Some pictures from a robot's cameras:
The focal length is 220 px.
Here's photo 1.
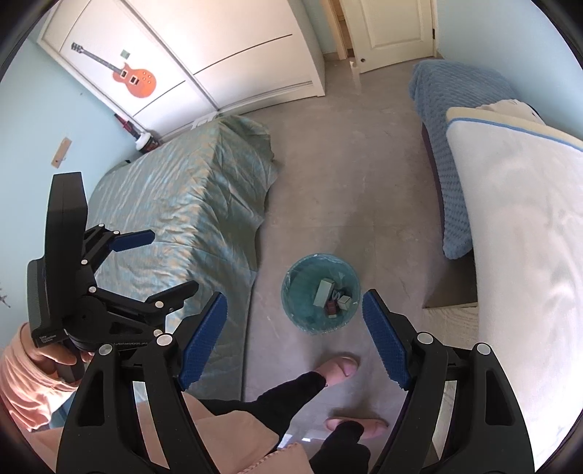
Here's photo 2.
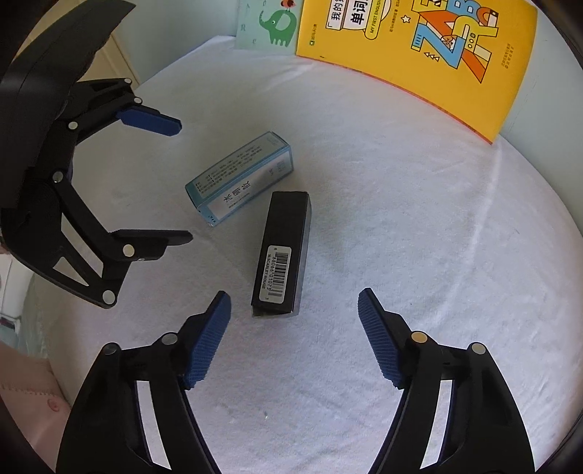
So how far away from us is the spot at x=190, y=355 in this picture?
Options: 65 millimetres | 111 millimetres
65 millimetres
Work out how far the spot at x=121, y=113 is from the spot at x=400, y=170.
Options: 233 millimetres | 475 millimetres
233 millimetres
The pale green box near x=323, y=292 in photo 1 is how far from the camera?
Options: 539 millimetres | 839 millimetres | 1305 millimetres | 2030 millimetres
839 millimetres
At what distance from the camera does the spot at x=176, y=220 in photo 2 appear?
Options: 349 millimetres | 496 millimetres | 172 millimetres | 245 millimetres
172 millimetres
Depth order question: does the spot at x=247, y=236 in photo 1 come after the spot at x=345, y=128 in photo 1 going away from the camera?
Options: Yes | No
No
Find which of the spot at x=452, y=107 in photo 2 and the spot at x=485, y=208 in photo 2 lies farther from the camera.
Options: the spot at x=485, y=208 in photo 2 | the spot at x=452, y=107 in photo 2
the spot at x=452, y=107 in photo 2
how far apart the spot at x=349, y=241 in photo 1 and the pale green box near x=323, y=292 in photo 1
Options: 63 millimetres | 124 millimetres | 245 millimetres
245 millimetres
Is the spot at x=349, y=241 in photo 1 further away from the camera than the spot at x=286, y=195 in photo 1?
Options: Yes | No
No
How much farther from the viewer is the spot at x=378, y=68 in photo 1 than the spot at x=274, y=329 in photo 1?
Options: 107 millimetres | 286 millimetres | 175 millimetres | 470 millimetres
286 millimetres
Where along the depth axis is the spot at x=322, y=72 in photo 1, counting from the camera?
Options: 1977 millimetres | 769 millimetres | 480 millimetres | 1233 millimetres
1233 millimetres
